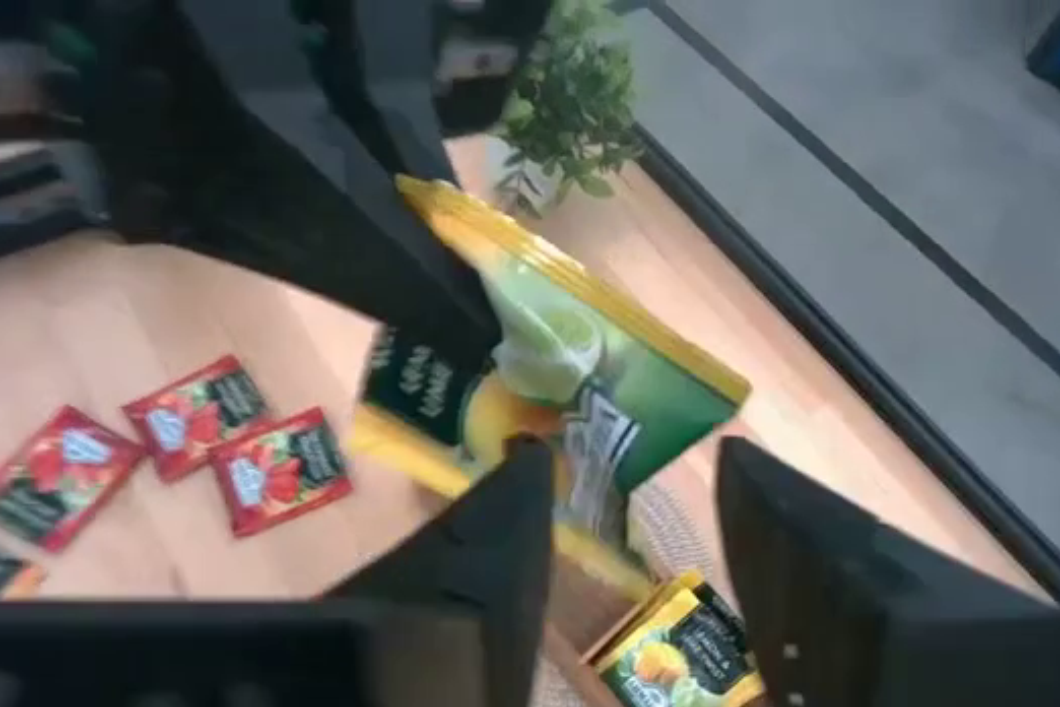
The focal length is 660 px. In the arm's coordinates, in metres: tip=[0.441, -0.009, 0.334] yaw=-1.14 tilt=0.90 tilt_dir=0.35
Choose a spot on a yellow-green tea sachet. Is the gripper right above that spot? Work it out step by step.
Yellow-green tea sachet: pixel (583, 376)
Where the gripper would land: (641, 473)
Gap right in the image ≈ -0.009 m
Gap up in the image ≈ 0.015 m
Image right, in the arm's axes = (cos(yaw), sin(yaw)) = (cos(-1.14), sin(-1.14)) = (0.418, -0.909)
Image up, in the arm's axes = (-sin(yaw), cos(yaw)) = (0.909, 0.418)
Move = gap right · image right + gap up · image up = -0.009 · (0.418, -0.909) + 0.015 · (0.909, 0.418) = (0.010, 0.014) m
Target = tip + move = (0.441, -0.009) + (0.010, 0.014) = (0.451, 0.005) m
Distance to move = √(0.010² + 0.014²) = 0.017 m
Lined up (within 0.02 m)? 0.017 < 0.02, so yes
